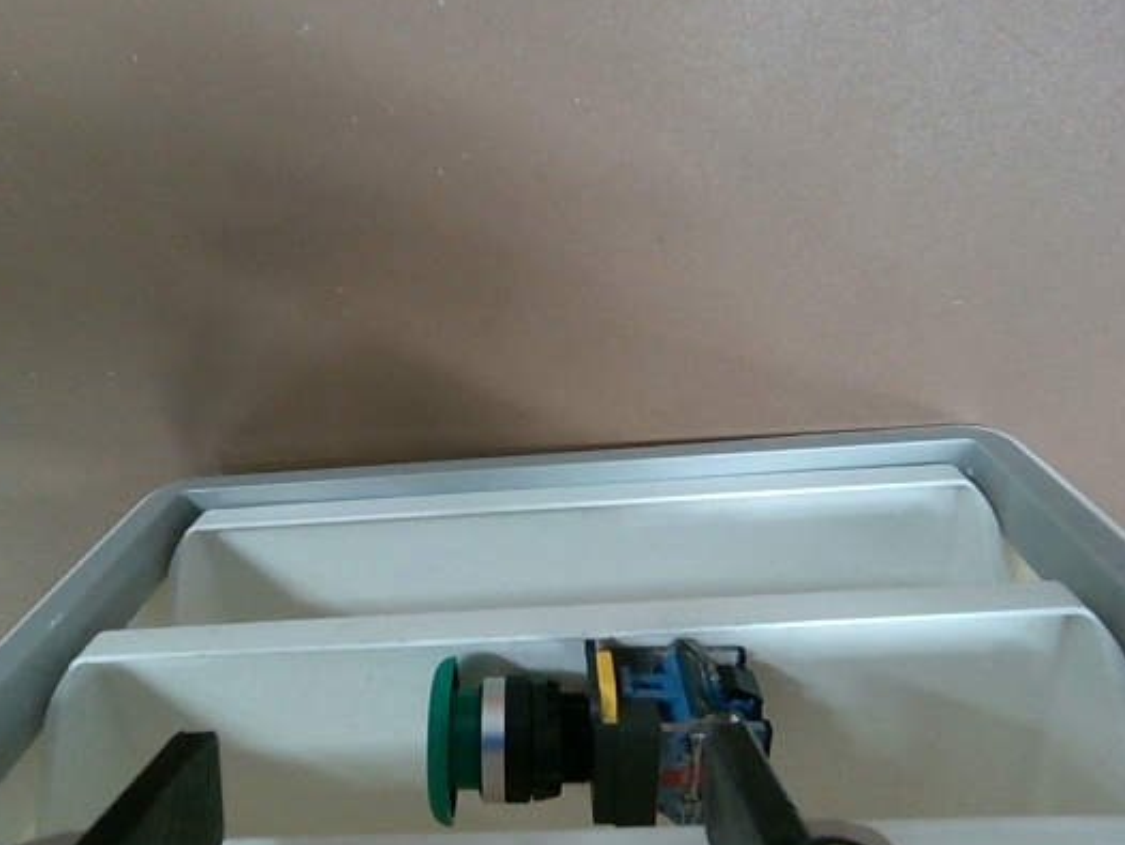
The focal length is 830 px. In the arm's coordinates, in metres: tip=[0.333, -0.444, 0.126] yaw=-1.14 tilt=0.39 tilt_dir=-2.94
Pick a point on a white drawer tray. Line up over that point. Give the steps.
White drawer tray: pixel (255, 704)
Going straight down, the gripper lands at: (467, 746)
Offset right in the image ≈ -0.062 m
Offset up in the image ≈ -0.030 m (measured parallel to the ground, though from here the point appears above the landing spot)
Image right, in the arm's axes = (cos(yaw), sin(yaw)) = (cos(-1.14), sin(-1.14)) = (0.418, -0.909)
Image up, in the arm's axes = (-sin(yaw), cos(yaw)) = (0.909, 0.418)
Move = offset right · image right + offset up · image up = -0.062 · (0.418, -0.909) + (-0.030) · (0.909, 0.418) = (-0.053, 0.044) m
Goal = tip + move = (0.333, -0.444) + (-0.053, 0.044) = (0.280, -0.400) m
Distance to move = √((-0.053)² + 0.044²) = 0.069 m
Lined up to begin with (within 0.02 m)? 0.069 ≥ 0.02, so no
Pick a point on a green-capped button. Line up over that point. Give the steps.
Green-capped button: pixel (576, 726)
Going straight down, the gripper lands at: (467, 746)
Offset right in the image ≈ 0.022 m
Offset up in the image ≈ -0.015 m (measured parallel to the ground, though from here the point appears above the landing spot)
Image right, in the arm's axes = (cos(yaw), sin(yaw)) = (cos(-1.14), sin(-1.14)) = (0.418, -0.909)
Image up, in the arm's axes = (-sin(yaw), cos(yaw)) = (0.909, 0.418)
Move = offset right · image right + offset up · image up = 0.022 · (0.418, -0.909) + (-0.015) · (0.909, 0.418) = (-0.004, -0.026) m
Goal = tip + move = (0.333, -0.444) + (-0.004, -0.026) = (0.329, -0.470) m
Distance to move = √((-0.004)² + (-0.026)²) = 0.026 m
Lined up to begin with (within 0.02 m)? 0.026 ≥ 0.02, so no
